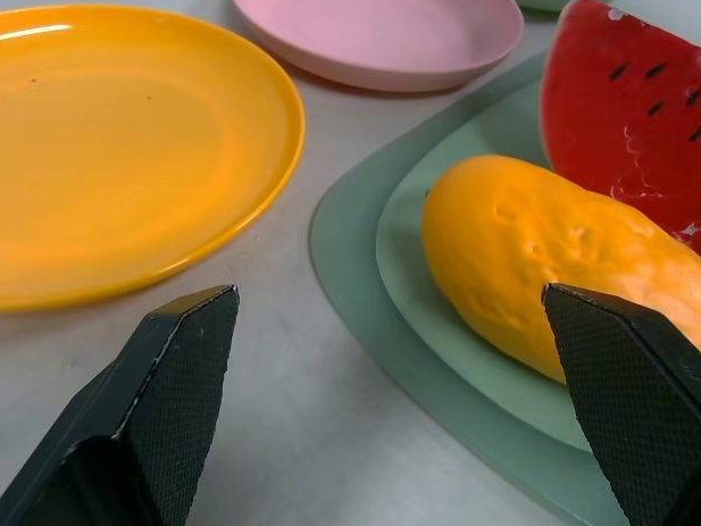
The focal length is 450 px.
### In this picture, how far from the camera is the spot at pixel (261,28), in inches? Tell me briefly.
The spot at pixel (261,28) sits 10.0 in from the camera.

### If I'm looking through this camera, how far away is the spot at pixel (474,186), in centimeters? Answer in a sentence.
The camera is separated from the spot at pixel (474,186) by 14.8 cm.

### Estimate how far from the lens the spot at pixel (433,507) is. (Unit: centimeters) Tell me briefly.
The spot at pixel (433,507) sits 13.7 cm from the camera.

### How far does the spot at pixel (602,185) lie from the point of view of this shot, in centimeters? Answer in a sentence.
The spot at pixel (602,185) lies at roughly 20.5 cm from the camera.

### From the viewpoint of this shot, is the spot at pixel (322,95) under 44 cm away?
Yes.

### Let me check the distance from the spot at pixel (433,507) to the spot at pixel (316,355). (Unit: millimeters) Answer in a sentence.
The actual distance between the spot at pixel (433,507) and the spot at pixel (316,355) is close to 62 mm.

